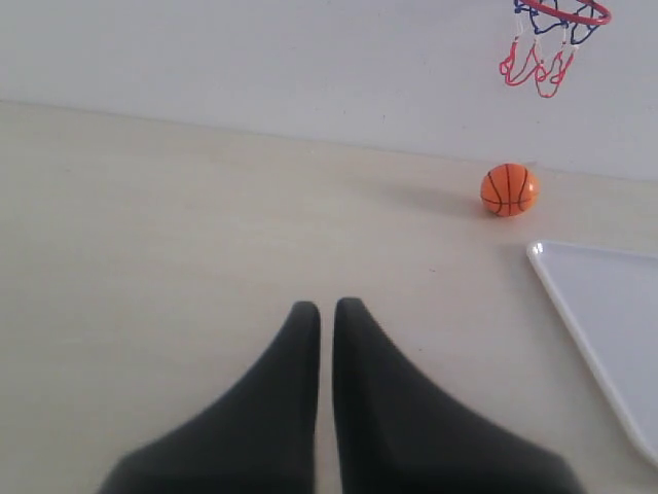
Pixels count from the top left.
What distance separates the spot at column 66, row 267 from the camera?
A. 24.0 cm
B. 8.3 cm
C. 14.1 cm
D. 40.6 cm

D

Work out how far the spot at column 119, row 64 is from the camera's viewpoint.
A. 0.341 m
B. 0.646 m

B

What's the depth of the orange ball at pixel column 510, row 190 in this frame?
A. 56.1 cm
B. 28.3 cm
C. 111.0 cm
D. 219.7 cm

A

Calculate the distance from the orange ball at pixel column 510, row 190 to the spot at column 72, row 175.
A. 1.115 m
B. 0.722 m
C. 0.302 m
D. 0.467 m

D

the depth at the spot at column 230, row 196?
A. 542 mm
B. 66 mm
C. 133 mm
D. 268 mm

A

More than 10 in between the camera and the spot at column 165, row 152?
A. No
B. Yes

B

